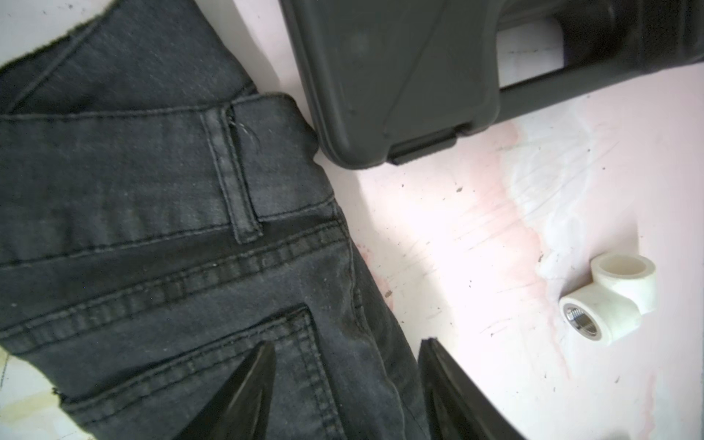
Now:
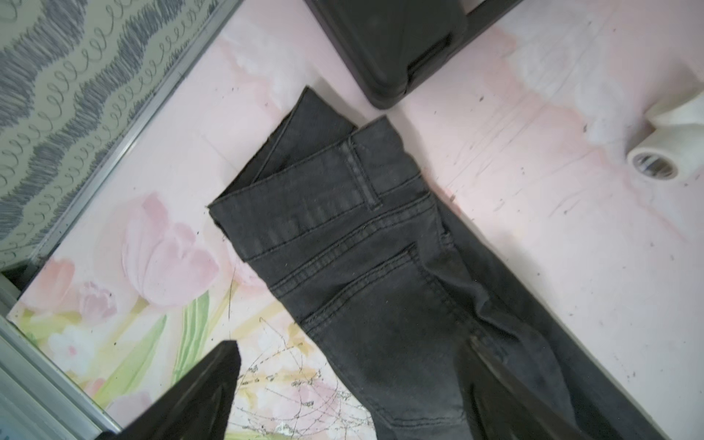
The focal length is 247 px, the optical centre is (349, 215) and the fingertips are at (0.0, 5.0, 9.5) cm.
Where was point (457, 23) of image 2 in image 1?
[483, 113]
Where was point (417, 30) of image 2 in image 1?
[425, 97]
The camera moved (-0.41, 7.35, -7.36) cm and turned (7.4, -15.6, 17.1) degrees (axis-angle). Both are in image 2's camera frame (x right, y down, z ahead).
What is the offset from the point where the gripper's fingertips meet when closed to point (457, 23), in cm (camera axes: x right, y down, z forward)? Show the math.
Match in image 1: (483, 113)
Lens distortion: small
With the camera's turn undone = (483, 113) rotated by (-7.4, 15.6, -17.1) degrees = (535, 84)
Parallax in x = 535 − 457 = 78 px
Pixels from centre = 535 − 349 = 186 px
Depth = (focal length × move right − pixels from centre × move ahead) ÷ parallax = (247 × (-0.41) − 186 × (-7.36)) ÷ 78 = (-101.27 − (-1368.96)) ÷ 78 = 1267.69 ÷ 78 = 16.3 cm
Right of the camera ≈ 7.2 cm
Down from the camera ≈ -11.9 cm
From the fingertips = (right, down, depth) − fingertips = (7.2, -11.9, 16.3) − (0.0, 5.0, 9.5) = (7.2, -16.9, 6.8) cm
Between the fingers? no
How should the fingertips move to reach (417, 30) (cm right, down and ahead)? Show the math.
Match in image 1: (425, 97)
Lens distortion: small, but non-square pixels can throw off triangulation
Depth by eye ≈ 16.1 cm
Right of the camera ≈ 4.5 cm
Down from the camera ≈ -11.3 cm
From the fingertips = (right, down, depth) − fingertips = (4.5, -11.3, 16.1) − (0.0, 5.0, 9.5) = (4.5, -16.3, 6.6) cm
Between the fingers? no
